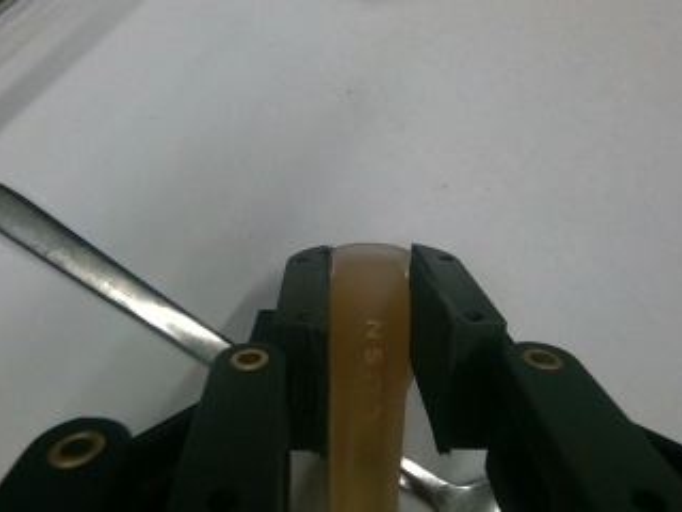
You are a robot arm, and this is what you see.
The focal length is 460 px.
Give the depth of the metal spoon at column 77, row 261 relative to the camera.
About 4.5 in.
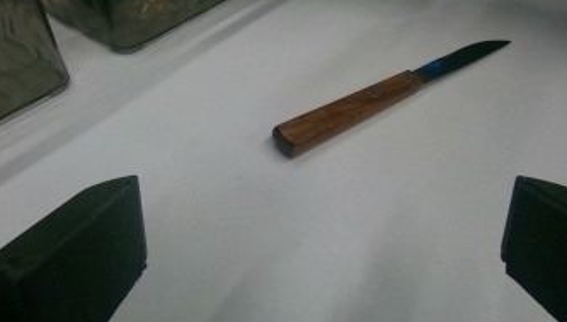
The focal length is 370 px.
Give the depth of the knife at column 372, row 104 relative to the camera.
About 7.8 in.
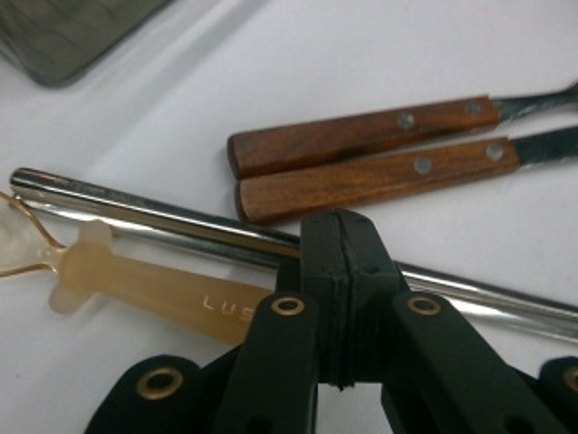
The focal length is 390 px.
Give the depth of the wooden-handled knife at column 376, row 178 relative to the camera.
About 5.1 in.
